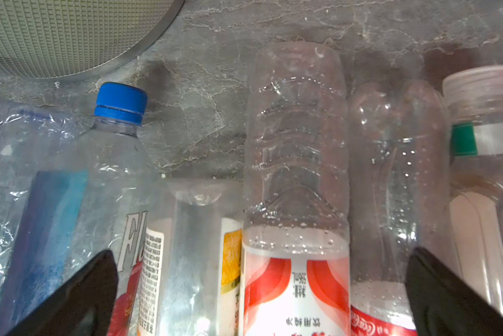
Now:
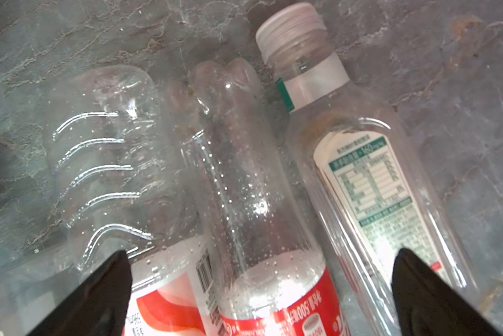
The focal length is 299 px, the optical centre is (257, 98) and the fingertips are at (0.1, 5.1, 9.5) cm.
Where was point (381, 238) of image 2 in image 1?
out of view
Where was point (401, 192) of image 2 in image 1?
out of view
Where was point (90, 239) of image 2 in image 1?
[275, 188]
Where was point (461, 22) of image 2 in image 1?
out of view
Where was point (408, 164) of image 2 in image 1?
out of view
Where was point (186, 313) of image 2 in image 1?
[342, 293]
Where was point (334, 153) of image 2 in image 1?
out of view
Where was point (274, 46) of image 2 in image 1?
[474, 93]
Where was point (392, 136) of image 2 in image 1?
out of view
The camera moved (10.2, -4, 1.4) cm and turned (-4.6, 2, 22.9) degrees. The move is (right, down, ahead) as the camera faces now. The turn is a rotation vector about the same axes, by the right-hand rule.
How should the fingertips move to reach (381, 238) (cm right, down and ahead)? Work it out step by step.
In image 1: out of view, so can't triangulate
Depth by eye ≈ 13.9 cm
Right of the camera ≈ 5.7 cm
Down from the camera ≈ 6.0 cm
From the fingertips = (right, down, depth) - fingertips = (5.7, 6.0, 13.9) - (0.1, 5.1, 9.5) = (5.6, 0.9, 4.4) cm
Between the fingers? no
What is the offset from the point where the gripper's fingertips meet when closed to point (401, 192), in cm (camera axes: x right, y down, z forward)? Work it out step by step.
In image 1: out of view, so can't triangulate
Depth by eye ≈ 14.1 cm
Right of the camera ≈ 6.8 cm
Down from the camera ≈ 4.1 cm
From the fingertips = (right, down, depth) - fingertips = (6.8, 4.1, 14.1) - (0.1, 5.1, 9.5) = (6.7, -1.0, 4.6) cm
Between the fingers? no
